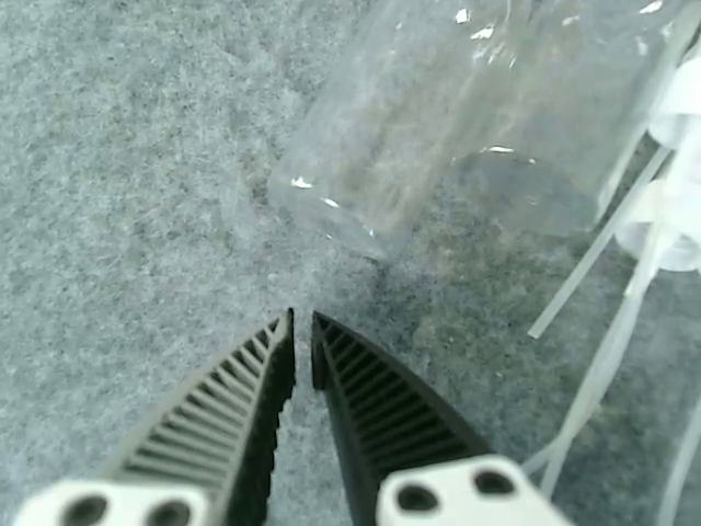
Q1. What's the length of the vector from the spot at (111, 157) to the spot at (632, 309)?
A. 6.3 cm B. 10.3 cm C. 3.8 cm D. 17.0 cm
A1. D. 17.0 cm

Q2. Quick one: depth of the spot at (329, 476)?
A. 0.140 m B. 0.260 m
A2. A. 0.140 m

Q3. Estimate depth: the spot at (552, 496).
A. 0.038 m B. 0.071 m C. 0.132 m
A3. C. 0.132 m

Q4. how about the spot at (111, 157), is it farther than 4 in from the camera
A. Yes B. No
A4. A. Yes

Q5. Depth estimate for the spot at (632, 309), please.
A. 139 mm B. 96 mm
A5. A. 139 mm

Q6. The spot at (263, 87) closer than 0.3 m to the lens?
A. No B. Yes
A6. B. Yes

